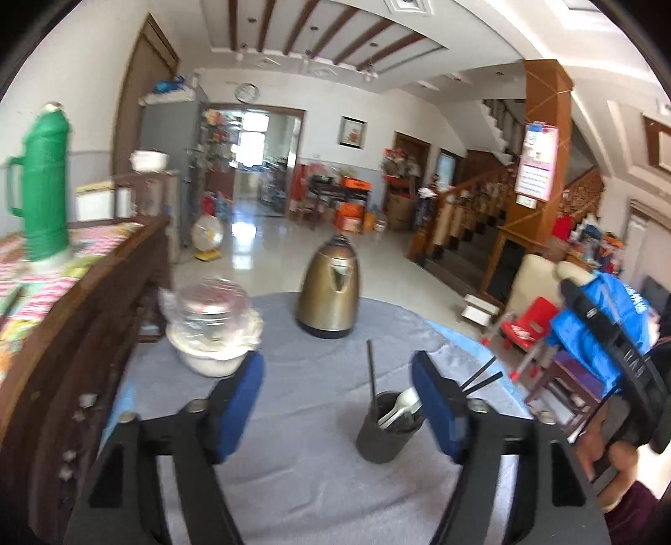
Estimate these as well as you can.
(1) Depth estimate for the spot at pixel (467, 207), please. Measure in m. No need to be exact. Just the number.
Solution: 3.0
(2) Depth estimate for the spot at pixel (461, 134), please. Measure in m. No need to be exact. Just the number.
Solution: 4.4
(3) I'd like the distance from the camera to the spot at pixel (170, 137). Measure in m. No need to be exact. Just the number.
Solution: 1.8
(4) Compare the spot at pixel (139, 149) with the spot at pixel (233, 152): which one is closer to the camera?
Solution: spot at pixel (139, 149)
(5) Looking at this photo, what's the depth of the spot at pixel (204, 317)? Measure in m. No need to be exact. Just the number.
Solution: 0.4
(6) How far away does the spot at pixel (360, 226) sit from the point where this was shot? Measure in m. No need to be exact. Just the number.
Solution: 4.1
(7) Distance between the spot at pixel (170, 137) and the spot at pixel (360, 226) please
Measure in m. No need to be exact. Just the number.
Solution: 3.1
